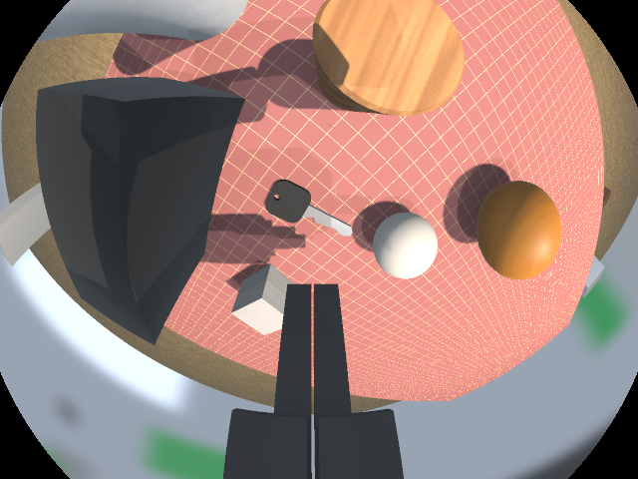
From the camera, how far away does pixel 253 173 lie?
11.8 centimetres

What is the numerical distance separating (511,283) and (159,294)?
0.322 m

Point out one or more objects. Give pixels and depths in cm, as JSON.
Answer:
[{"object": "key", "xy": [300, 207], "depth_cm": 12.7}, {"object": "block", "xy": [132, 188], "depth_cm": 4.1}, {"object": "cylinder", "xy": [387, 55], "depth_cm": 3.4}, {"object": "ball", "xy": [405, 244], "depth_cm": 10.4}, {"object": "cube", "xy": [262, 299], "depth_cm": 13.0}]

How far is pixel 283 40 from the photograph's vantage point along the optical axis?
0.075 m

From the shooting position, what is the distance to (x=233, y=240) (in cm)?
14.6

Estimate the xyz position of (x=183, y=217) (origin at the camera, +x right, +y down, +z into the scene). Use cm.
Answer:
(-6.4, -1.1, 8.8)

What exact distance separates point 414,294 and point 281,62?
0.200 m

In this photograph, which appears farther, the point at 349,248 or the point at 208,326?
the point at 208,326

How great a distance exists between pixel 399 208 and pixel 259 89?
0.357ft

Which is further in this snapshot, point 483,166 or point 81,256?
point 483,166

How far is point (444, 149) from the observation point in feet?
0.350

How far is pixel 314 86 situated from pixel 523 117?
0.148 meters

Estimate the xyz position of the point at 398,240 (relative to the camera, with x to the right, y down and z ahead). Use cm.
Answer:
(4.1, 0.1, 10.6)

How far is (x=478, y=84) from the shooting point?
0.080 m

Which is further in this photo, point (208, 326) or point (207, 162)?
point (208, 326)

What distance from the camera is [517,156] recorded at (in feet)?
0.332

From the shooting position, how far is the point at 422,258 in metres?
0.104

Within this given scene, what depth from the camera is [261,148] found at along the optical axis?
11.0 cm
